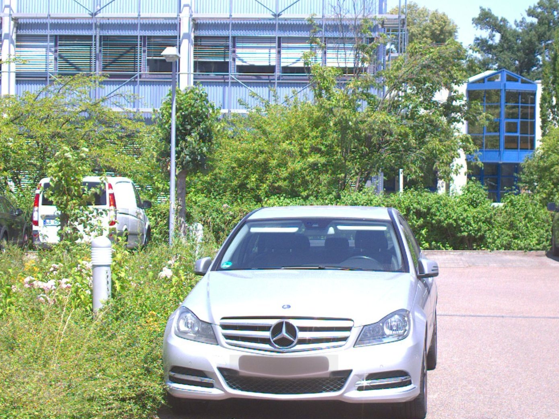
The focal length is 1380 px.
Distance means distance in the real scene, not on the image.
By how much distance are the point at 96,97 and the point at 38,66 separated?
806 centimetres

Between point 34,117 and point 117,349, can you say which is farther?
point 34,117

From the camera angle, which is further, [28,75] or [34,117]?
[28,75]

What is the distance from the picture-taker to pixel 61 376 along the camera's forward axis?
26.5 ft

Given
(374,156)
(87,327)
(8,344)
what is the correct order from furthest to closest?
1. (374,156)
2. (87,327)
3. (8,344)

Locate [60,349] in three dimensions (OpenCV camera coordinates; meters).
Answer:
(-1.44, 0.92, 9.07)

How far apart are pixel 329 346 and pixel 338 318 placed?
19 centimetres

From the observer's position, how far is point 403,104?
37.1 meters

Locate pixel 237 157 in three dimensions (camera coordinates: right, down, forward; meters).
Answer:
(-1.12, -1.37, 36.49)

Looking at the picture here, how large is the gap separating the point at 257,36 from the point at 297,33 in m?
1.31

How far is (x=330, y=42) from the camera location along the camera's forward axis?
3648 centimetres

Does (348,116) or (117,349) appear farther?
(348,116)

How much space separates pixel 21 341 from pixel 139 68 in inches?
1711

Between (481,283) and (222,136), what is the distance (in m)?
9.01

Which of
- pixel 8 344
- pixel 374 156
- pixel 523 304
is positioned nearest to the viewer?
pixel 8 344

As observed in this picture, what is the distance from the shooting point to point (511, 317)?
17590 mm

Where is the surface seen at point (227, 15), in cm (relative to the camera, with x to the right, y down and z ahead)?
(-168, -625, 4482)

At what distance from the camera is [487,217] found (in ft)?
110

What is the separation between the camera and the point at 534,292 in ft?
73.6

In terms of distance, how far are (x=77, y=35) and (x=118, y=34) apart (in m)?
1.45

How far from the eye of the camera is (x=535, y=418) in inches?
379

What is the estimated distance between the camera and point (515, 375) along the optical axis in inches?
468

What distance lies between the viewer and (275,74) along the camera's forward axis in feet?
148
